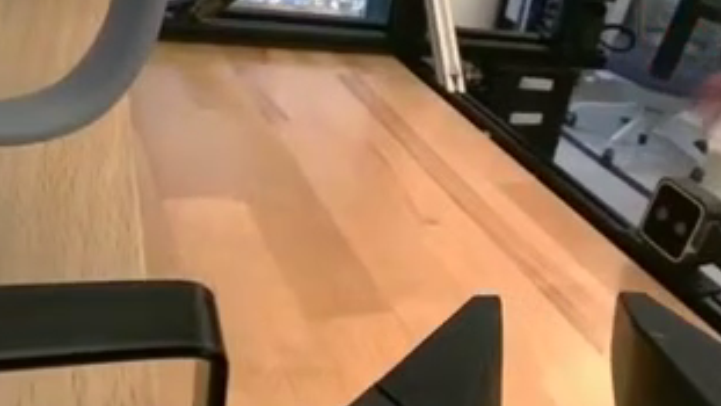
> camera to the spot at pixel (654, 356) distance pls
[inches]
Approx. 3.0 in
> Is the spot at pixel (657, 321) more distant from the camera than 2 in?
Yes
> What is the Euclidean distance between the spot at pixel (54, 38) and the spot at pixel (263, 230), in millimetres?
Approx. 216 mm
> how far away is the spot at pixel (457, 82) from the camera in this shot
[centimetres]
Approx. 74.9 cm
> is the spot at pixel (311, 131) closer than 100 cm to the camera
Yes
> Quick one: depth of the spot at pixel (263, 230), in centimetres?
Approx. 44.7 cm
